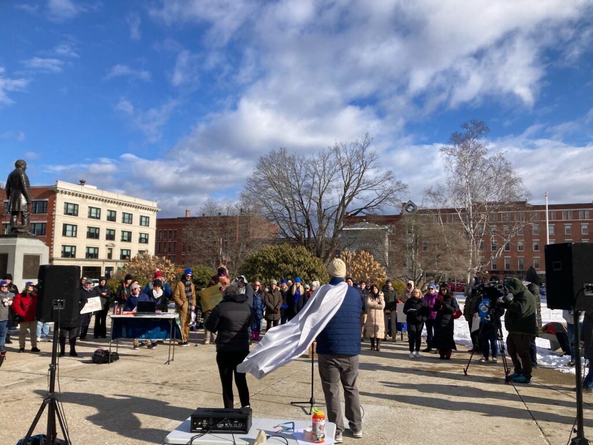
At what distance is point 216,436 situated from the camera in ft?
13.2

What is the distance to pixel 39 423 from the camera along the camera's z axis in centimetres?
543

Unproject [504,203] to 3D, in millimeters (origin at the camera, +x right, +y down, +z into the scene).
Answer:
(15450, -1444, 32688)

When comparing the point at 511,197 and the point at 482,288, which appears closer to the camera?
the point at 482,288

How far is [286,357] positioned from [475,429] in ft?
9.19

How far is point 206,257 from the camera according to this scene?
62.3 metres

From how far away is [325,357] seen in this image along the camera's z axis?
510cm

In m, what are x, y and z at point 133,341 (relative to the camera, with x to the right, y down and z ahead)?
(-4.44, 3.24, 11.97)

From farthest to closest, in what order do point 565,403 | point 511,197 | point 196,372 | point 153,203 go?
point 153,203 → point 511,197 → point 196,372 → point 565,403

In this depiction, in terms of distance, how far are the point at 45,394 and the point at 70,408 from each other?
0.91 m

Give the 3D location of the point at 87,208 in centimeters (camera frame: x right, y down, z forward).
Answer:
(-3072, -209, 6462)

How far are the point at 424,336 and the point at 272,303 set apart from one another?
5.82 m

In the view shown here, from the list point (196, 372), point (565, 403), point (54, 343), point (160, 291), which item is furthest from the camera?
point (160, 291)

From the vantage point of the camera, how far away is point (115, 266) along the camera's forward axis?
223 ft

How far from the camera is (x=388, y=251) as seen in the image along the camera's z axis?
4575 centimetres

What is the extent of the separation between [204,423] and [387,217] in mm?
76982

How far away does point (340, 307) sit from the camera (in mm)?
5078

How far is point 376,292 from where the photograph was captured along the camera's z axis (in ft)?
40.2

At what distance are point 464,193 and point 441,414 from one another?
95.5 feet

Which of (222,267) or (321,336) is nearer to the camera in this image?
(321,336)

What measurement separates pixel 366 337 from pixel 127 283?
7694mm

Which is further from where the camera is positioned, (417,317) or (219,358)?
(417,317)

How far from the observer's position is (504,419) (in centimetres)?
603
